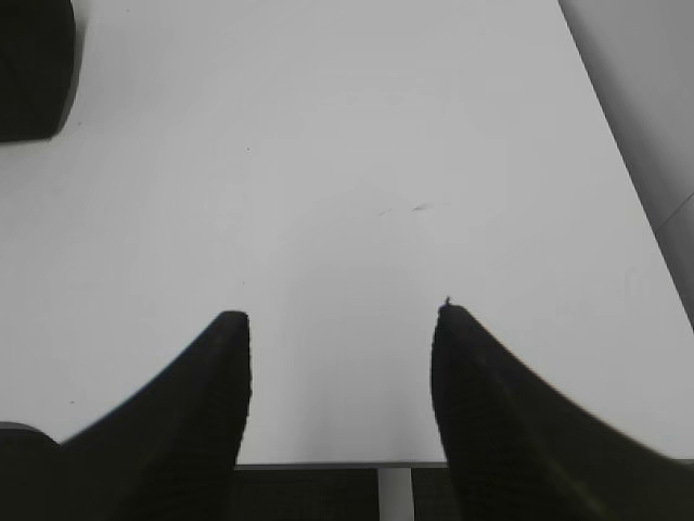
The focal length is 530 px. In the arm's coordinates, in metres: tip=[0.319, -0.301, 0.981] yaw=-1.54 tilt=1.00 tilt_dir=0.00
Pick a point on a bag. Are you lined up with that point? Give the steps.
Bag: at (33, 65)
Spot straight below the gripper: (328, 463)
Error right in the image: about -0.162 m
Error up in the image: about 0.198 m
Image right, in the arm's axes = (cos(yaw), sin(yaw)) = (cos(-1.54), sin(-1.54)) = (0.031, -1.000)
Image up, in the arm's axes = (-sin(yaw), cos(yaw)) = (1.000, 0.031)
Move = error right * image right + error up * image up = -0.162 * (0.031, -1.000) + 0.198 * (1.000, 0.031) = (0.193, 0.168) m
New position = tip + move = (0.319, -0.301) + (0.193, 0.168) = (0.512, -0.133) m
Length of the move = sqrt(0.193^2 + 0.168^2) = 0.256 m
Lined up (within 0.02 m)? 0.256 >= 0.02, so no
